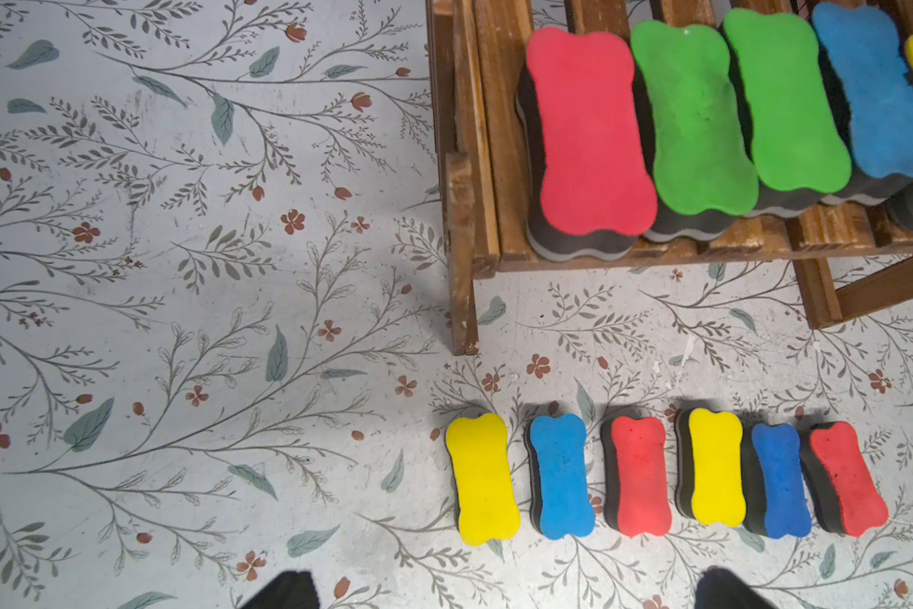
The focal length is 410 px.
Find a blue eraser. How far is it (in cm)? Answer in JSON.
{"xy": [557, 435], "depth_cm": 26.2}
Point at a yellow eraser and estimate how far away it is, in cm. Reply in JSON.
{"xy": [477, 438], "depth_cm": 25.2}
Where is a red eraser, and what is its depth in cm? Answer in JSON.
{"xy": [597, 194], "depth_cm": 12.4}
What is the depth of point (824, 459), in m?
0.278
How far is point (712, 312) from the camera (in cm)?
31.3
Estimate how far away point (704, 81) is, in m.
0.137
